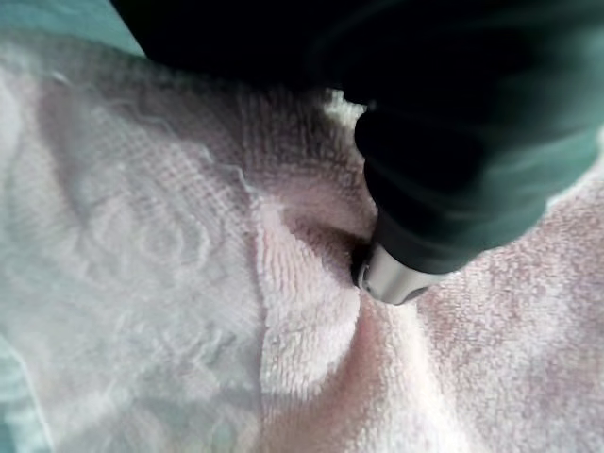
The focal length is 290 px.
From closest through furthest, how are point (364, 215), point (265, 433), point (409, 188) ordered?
1. point (409, 188)
2. point (364, 215)
3. point (265, 433)

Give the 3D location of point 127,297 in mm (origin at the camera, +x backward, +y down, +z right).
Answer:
(-120, 22, -73)

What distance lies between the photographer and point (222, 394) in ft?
0.394

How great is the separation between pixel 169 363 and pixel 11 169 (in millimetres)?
101

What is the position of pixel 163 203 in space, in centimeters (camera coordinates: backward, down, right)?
(-11.1, -1.5, -5.5)

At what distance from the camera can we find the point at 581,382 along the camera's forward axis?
0.107 m

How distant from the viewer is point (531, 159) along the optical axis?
0.152 ft

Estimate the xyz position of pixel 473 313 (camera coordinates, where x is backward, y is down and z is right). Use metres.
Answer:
(-0.104, 0.025, 0.058)

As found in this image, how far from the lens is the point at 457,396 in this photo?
0.104 metres

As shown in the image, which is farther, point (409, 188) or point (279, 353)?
point (279, 353)

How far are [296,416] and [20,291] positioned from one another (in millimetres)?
124

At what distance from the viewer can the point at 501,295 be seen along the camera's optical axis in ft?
0.343

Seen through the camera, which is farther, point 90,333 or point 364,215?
point 90,333

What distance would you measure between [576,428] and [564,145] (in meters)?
0.118

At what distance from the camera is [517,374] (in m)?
0.106

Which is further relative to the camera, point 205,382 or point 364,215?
point 205,382

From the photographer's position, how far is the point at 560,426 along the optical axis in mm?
106

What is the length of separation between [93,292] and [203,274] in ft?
0.164

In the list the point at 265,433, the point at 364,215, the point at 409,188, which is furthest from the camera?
the point at 265,433

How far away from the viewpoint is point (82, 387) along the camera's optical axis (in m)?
0.128

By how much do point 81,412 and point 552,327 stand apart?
0.194m

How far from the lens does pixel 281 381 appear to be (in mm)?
111

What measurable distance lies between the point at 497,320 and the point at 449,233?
63 mm
